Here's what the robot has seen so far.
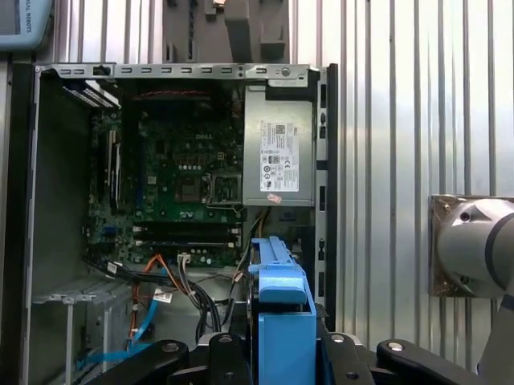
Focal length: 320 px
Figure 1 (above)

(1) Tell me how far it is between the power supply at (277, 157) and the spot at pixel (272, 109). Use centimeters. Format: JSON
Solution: {"result_cm": 5.4}
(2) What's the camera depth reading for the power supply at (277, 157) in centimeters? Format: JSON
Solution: {"result_cm": 35.5}
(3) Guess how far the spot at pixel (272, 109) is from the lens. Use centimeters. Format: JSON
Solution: {"result_cm": 35.7}
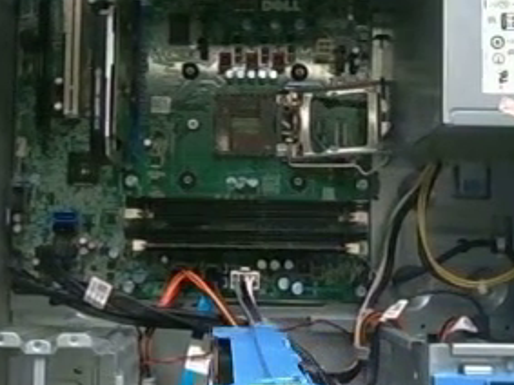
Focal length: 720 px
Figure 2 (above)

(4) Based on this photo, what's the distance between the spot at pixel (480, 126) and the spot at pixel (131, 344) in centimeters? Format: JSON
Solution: {"result_cm": 21.9}
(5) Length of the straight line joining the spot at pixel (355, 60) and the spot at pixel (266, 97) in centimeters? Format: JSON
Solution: {"result_cm": 6.4}
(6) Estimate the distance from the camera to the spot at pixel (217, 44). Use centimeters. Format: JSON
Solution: {"result_cm": 49.8}
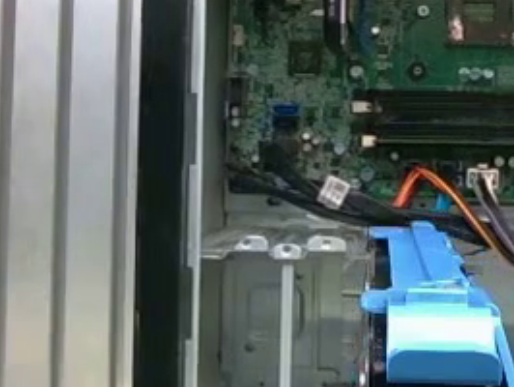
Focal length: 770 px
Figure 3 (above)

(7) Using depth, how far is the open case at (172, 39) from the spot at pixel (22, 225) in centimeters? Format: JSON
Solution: {"result_cm": 25.1}
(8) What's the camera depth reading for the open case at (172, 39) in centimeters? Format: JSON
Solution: {"result_cm": 33.7}
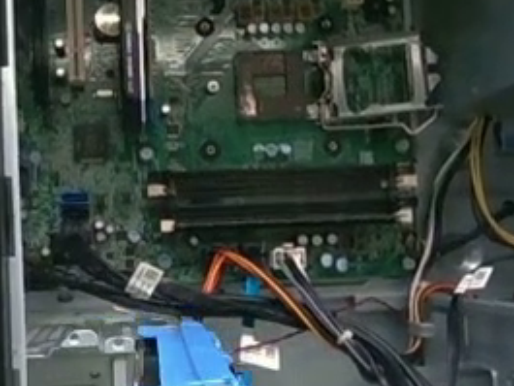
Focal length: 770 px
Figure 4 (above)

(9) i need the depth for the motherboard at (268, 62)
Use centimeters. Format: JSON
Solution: {"result_cm": 47.4}
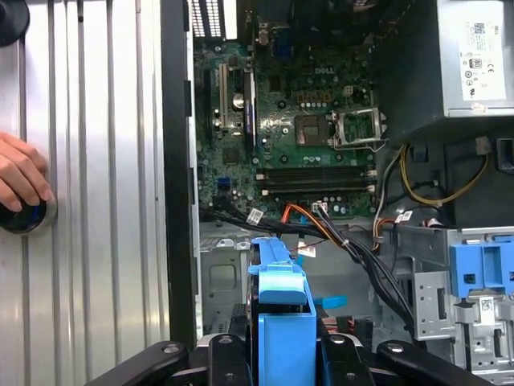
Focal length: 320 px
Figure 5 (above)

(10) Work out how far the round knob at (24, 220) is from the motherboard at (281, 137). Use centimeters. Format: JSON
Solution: {"result_cm": 34.2}
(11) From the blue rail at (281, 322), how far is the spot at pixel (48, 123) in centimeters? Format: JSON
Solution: {"result_cm": 45.8}
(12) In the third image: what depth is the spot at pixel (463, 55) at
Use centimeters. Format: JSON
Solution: {"result_cm": 46.5}
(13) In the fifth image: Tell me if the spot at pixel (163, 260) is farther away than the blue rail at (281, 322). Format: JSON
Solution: {"result": true}
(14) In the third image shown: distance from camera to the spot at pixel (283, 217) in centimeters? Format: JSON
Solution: {"result_cm": 49.3}
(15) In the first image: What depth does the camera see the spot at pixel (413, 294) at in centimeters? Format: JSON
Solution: {"result_cm": 50.4}
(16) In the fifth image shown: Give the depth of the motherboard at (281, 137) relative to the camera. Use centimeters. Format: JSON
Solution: {"result_cm": 43.0}
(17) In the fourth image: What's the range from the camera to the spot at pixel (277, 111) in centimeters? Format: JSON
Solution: {"result_cm": 47.1}
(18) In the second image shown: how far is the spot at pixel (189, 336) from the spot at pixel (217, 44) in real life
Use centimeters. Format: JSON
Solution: {"result_cm": 19.9}
